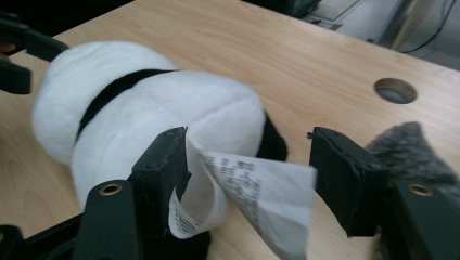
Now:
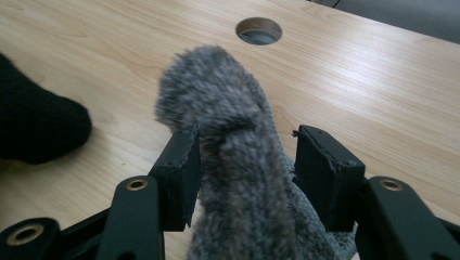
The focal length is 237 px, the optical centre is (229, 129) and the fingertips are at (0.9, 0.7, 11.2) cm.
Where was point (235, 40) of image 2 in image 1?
[374, 97]
